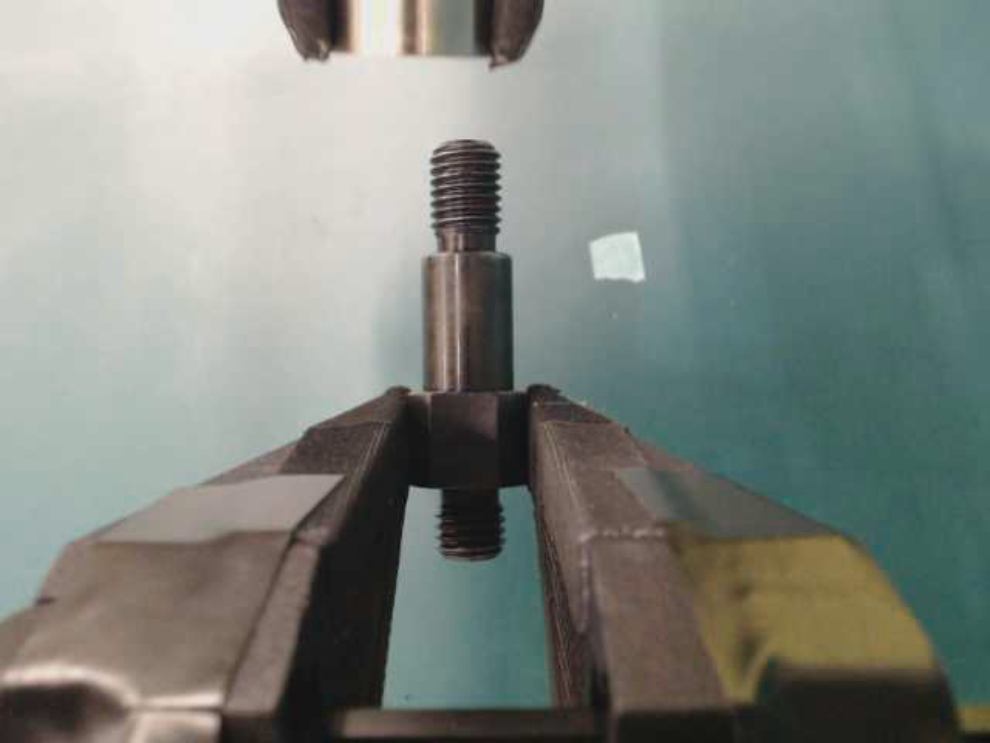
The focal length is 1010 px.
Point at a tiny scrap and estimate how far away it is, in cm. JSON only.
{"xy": [617, 256], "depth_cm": 25.3}
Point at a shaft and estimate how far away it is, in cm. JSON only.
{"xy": [466, 325], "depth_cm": 15.3}
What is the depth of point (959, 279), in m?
0.238
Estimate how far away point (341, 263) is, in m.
0.264
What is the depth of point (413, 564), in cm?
23.0
